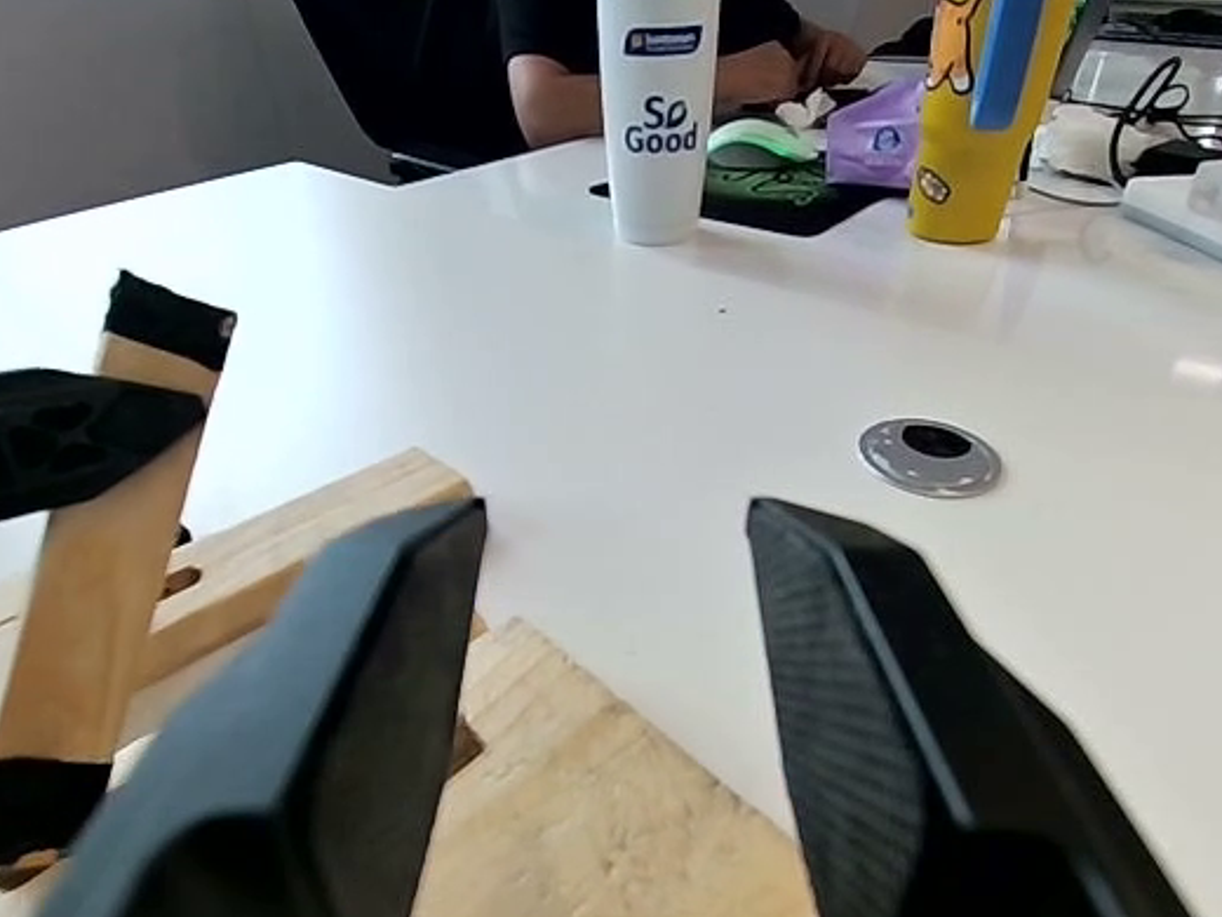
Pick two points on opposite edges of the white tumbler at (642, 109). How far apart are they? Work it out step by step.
Physical span ≈ 7.6 cm
Endpoints: (605, 109), (710, 109)
Span in the image = 710 − 605 = 105 px
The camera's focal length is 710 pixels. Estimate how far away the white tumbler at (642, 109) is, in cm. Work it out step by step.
Depth = focal length × physical span / span in the image = 710 × 7.6 / 105 = 51.4 cm
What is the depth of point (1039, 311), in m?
0.44
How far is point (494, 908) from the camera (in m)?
0.15
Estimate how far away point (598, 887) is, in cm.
15.1
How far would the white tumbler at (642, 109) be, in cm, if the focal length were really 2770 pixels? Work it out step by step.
Depth = focal length × physical span / span in the image = 2770 × 7.6 / 105 = 200.5 cm
